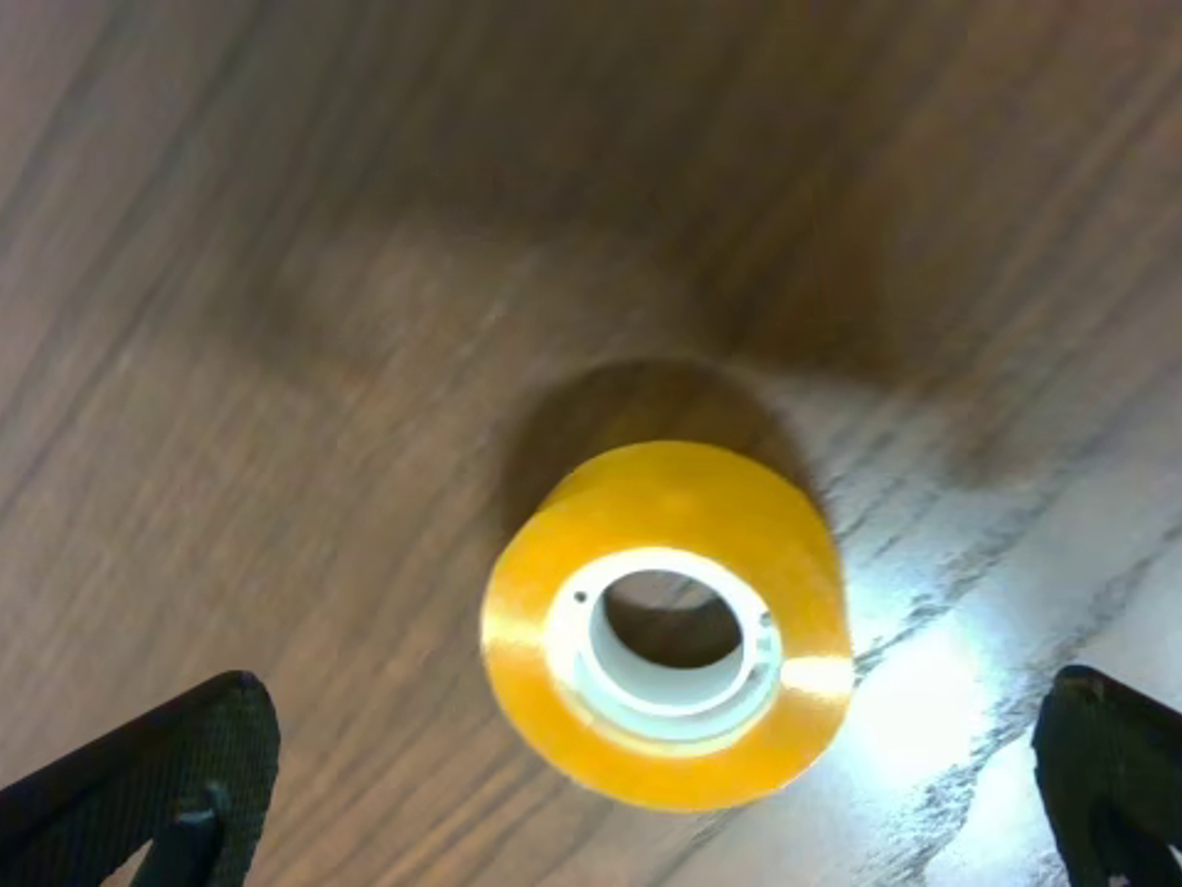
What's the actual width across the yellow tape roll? I'd say 2.2 inches.
